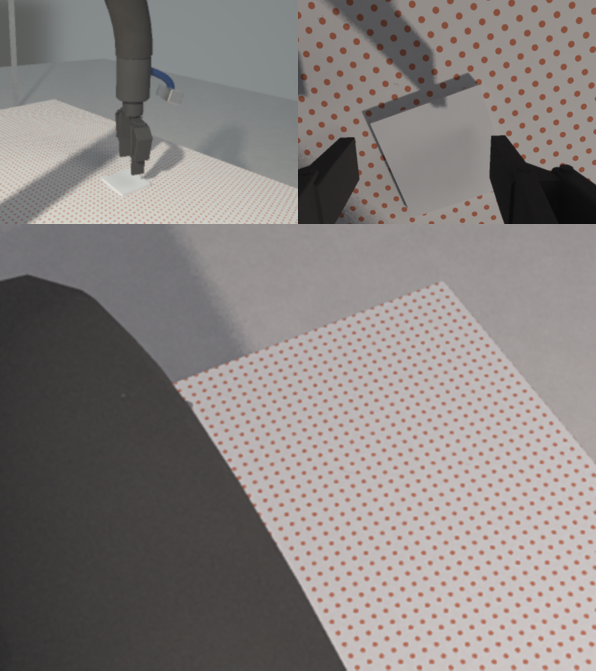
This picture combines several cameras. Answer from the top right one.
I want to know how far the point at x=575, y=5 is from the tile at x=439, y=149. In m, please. Somewhere around 0.113 m.
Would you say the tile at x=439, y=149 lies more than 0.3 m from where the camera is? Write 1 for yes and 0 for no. 0
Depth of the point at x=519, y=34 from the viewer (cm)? Maybe 15.8 cm.
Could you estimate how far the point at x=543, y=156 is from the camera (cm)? About 17.7 cm.
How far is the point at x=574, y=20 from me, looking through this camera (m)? About 0.157 m.
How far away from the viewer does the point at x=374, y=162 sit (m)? It's roughly 0.176 m from the lens.
